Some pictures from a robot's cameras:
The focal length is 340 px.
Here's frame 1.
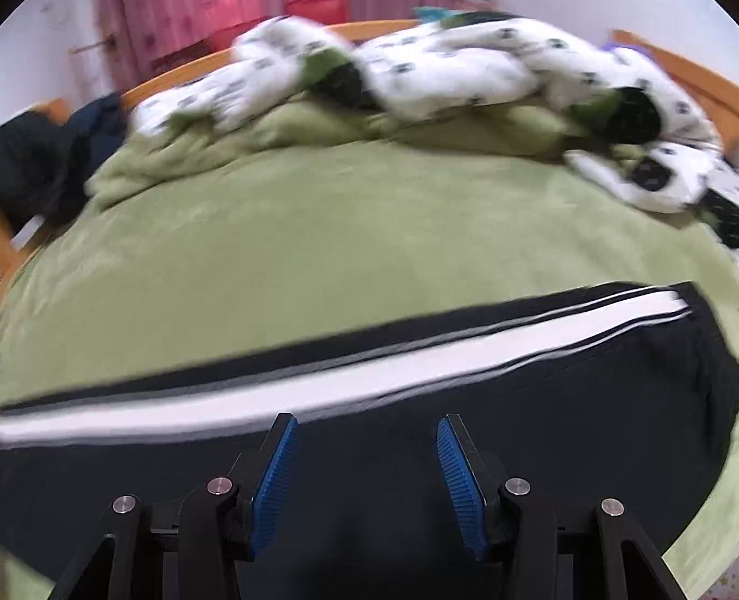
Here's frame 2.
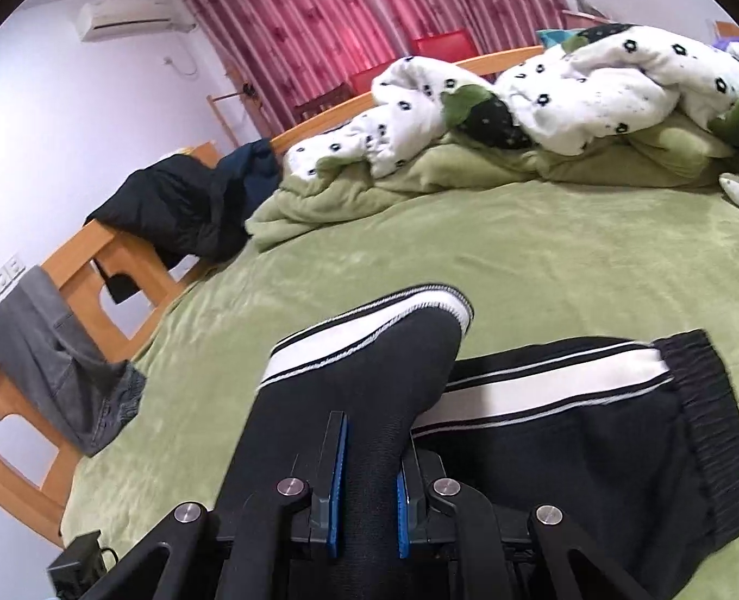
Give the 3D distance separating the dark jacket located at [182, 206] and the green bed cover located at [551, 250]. 934 mm
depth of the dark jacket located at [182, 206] 855 mm
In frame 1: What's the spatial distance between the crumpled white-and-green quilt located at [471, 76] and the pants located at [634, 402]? 518 mm
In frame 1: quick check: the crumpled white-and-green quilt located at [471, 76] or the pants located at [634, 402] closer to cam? The pants
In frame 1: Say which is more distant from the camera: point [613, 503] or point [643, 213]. Point [643, 213]
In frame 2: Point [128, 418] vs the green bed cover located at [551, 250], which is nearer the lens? The green bed cover located at [551, 250]
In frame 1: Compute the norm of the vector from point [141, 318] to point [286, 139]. 459 mm
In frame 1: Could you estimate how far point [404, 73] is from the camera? 475 mm
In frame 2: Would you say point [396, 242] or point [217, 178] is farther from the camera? Point [217, 178]
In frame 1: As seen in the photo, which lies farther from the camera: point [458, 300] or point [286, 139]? Point [286, 139]
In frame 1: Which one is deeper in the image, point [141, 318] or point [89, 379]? Point [141, 318]
